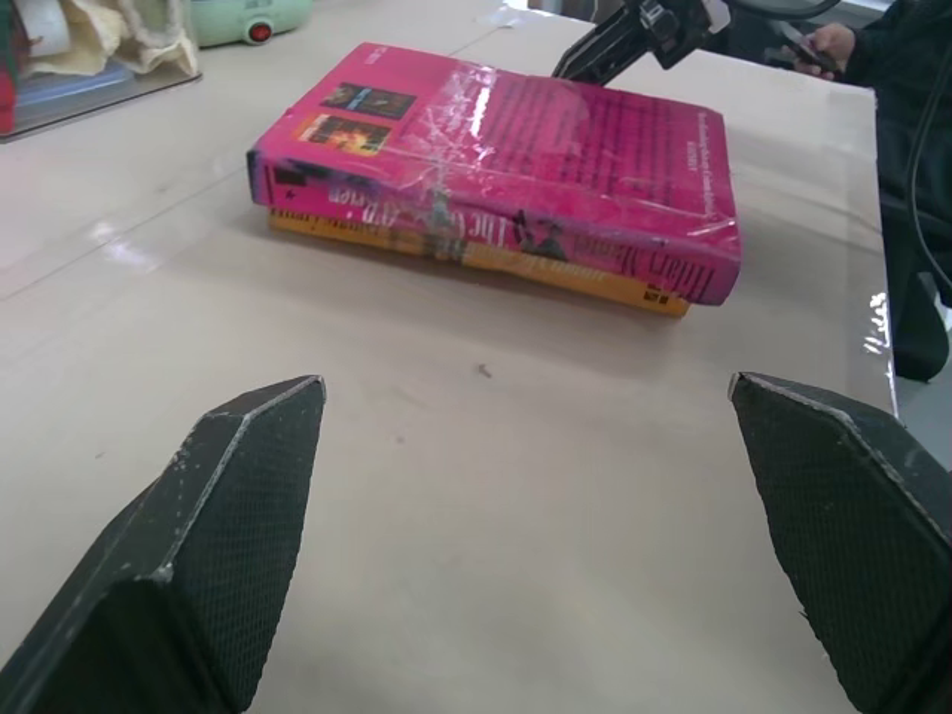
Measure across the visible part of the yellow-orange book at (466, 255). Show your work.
Actual span ≈ 21.4 cm
Opposite edges: (272, 212), (688, 304)
Span in the image = √((688 − 272)² + (304 − 212)²) = 426 px
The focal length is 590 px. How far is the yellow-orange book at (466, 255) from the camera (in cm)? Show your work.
Depth = focal length × actual span ÷ span in the image = 590 × 21.4 ÷ 426 = 29.6 cm
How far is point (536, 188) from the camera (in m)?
0.276
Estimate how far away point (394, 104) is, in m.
0.324
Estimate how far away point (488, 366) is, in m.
0.253
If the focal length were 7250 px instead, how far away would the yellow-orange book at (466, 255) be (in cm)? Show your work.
Depth = focal length × actual span ÷ span in the image = 7250 × 21.4 ÷ 426 = 364.2 cm
